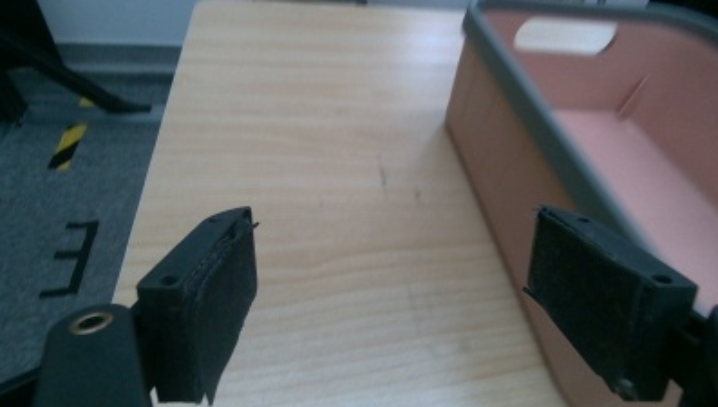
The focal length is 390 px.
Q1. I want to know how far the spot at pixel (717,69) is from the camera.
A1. 0.281 m or so.

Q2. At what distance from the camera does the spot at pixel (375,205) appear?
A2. 0.248 m.

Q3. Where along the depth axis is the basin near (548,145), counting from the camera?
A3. The basin near (548,145) sits about 0.173 m away.

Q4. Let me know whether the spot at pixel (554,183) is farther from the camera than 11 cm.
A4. yes

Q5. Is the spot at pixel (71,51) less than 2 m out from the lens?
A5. yes

